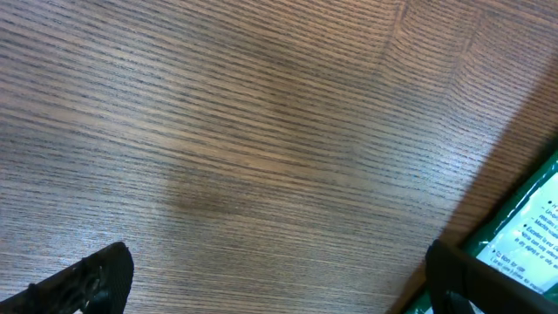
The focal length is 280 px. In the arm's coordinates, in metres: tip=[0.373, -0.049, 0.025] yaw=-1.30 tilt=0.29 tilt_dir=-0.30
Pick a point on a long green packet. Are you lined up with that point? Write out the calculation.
Long green packet: at (514, 243)
Where the gripper would land: (264, 212)
Offset right in the picture ≈ 0.127 m
Offset up in the picture ≈ -0.020 m
Picture right, in the arm's axes = (cos(yaw), sin(yaw)) = (cos(-1.30), sin(-1.30)) = (0.267, -0.964)
Picture up, in the arm's axes = (-sin(yaw), cos(yaw)) = (0.964, 0.267)
Move = offset right · picture right + offset up · picture up = 0.127 · (0.267, -0.964) + (-0.020) · (0.964, 0.267) = (0.015, -0.128) m
Goal = tip + move = (0.373, -0.049) + (0.015, -0.128) = (0.388, -0.177) m
Distance to move = √(0.015² + (-0.128)²) = 0.129 m
Lined up (within 0.02 m)? 0.129 ≥ 0.02, so no
